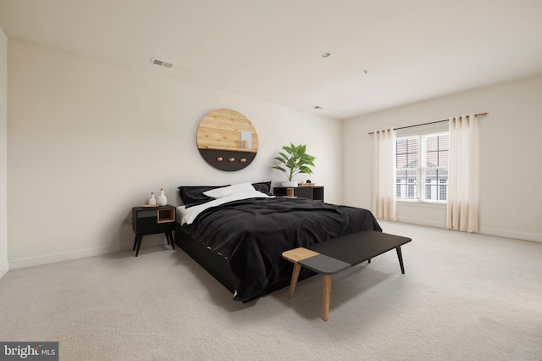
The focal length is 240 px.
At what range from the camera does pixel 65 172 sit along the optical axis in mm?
2965

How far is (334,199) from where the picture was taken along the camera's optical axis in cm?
630

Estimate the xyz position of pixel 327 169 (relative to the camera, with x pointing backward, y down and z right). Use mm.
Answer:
(-6113, -272, 1445)

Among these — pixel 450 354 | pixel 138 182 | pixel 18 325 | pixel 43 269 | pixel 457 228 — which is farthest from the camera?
pixel 457 228

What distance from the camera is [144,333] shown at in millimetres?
1586

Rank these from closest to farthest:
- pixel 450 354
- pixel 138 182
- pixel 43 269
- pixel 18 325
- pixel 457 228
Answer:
pixel 450 354
pixel 18 325
pixel 43 269
pixel 138 182
pixel 457 228

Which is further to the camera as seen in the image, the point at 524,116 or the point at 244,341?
the point at 524,116

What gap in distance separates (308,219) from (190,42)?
2439 millimetres

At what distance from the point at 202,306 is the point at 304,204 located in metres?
1.73

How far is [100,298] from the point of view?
2.03 metres

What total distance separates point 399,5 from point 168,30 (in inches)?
91.0

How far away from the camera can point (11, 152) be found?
2.68 m

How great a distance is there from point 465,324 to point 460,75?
145 inches

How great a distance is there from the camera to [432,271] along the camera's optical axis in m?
2.60

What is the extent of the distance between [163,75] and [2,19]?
1.63m

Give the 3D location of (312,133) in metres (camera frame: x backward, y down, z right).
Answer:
(-5.78, -1.14, 1.02)

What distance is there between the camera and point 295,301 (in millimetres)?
2002

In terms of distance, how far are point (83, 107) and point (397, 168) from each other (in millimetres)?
5945

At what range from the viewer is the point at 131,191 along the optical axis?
341 cm

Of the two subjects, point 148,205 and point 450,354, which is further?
point 148,205

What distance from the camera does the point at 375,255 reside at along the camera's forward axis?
2.04 m

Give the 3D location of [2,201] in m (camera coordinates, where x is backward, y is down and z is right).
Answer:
(-2.54, 0.22, -2.85)

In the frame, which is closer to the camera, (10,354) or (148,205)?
(10,354)
